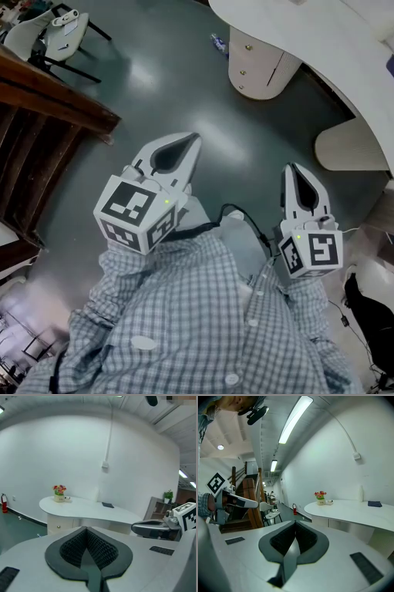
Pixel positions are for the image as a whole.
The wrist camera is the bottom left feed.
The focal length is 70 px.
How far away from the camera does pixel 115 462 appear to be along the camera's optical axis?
3.525 ft

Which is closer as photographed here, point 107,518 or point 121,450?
point 107,518

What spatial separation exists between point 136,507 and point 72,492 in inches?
45.55

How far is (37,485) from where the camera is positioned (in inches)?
37.74

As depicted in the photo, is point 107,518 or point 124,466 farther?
point 124,466

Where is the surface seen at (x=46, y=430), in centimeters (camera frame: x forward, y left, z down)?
(79.9, 84.6, -112.9)

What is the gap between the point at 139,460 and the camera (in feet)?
3.67

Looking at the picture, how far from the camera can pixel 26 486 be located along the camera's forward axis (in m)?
0.92

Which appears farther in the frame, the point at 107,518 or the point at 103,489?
the point at 103,489

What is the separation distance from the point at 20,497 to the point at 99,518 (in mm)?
1571

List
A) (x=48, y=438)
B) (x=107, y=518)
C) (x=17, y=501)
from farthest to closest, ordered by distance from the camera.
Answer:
(x=17, y=501)
(x=48, y=438)
(x=107, y=518)

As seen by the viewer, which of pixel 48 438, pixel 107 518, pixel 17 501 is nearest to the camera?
pixel 107 518

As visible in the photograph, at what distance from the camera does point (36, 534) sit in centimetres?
85.1

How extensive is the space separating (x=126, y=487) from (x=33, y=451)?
68.11 inches

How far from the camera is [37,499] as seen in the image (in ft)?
3.28

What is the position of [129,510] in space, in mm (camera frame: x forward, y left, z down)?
(1251, -556, 288)

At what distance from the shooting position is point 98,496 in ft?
3.63

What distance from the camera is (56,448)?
2.954 ft

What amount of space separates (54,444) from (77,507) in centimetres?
106.9

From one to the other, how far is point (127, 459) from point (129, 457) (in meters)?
0.05

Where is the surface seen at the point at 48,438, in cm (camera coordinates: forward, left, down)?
(84.1, 78.3, -95.3)

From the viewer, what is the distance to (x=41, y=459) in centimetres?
89.4

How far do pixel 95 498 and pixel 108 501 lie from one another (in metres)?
0.23
